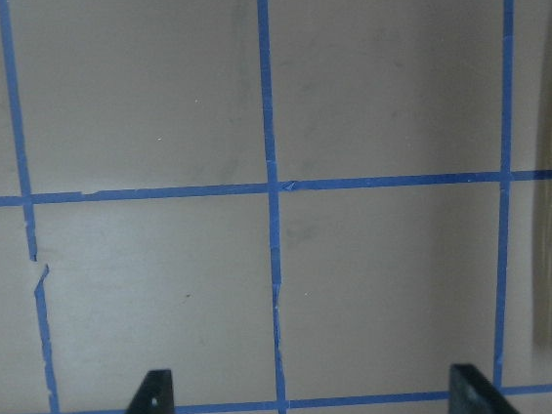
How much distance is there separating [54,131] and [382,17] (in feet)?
1.09

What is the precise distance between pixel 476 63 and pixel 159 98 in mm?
308

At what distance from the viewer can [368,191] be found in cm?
45.8

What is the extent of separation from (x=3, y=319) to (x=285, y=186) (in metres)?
0.32

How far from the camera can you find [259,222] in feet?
1.51

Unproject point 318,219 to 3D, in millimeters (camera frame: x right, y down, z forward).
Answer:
(44, 12, 461)

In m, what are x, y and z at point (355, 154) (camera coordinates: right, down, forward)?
(0.079, -0.052, 0.452)

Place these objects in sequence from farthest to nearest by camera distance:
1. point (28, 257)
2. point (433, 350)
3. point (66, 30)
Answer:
point (433, 350) > point (28, 257) > point (66, 30)

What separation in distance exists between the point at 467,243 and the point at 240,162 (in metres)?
0.25

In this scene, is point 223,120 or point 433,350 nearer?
point 223,120

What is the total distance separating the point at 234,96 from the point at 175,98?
2.25 inches

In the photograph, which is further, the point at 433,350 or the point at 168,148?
the point at 433,350

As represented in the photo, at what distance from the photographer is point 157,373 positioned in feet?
0.46

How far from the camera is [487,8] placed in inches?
17.13

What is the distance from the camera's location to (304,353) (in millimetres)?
483

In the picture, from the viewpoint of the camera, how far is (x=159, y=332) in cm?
47.3

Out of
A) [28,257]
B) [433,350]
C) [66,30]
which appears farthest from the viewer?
[433,350]

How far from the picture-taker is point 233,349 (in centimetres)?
47.9

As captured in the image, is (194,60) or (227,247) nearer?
(194,60)

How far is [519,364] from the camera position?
0.49 metres

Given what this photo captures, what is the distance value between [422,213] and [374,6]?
0.21 meters

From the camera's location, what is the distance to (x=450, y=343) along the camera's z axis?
1.596 feet

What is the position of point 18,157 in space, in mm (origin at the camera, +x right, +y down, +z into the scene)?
(-251, -48, 441)
